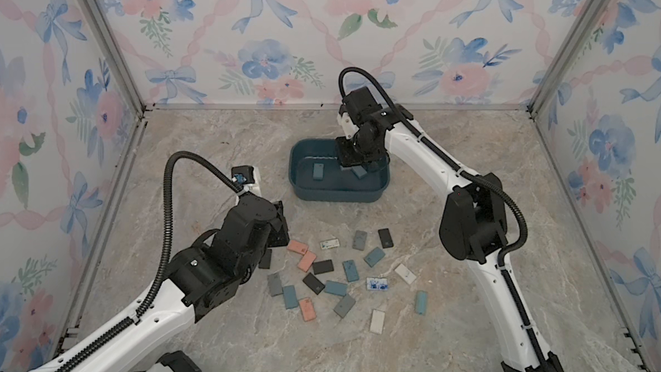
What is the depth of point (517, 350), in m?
0.658
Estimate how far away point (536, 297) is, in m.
0.882
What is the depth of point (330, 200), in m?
1.023
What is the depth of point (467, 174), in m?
0.663
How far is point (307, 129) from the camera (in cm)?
117.4
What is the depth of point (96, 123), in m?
1.050
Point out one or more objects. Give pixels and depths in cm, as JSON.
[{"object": "black eraser", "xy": [384, 235], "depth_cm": 96.5}, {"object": "white eraser", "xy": [408, 276], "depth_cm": 90.0}, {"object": "pink eraser", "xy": [306, 262], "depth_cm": 92.2}, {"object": "blue eraser", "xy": [352, 274], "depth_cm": 90.4}, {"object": "black eraser", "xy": [311, 281], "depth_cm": 89.9}, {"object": "teal eraser", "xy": [421, 297], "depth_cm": 87.2}]
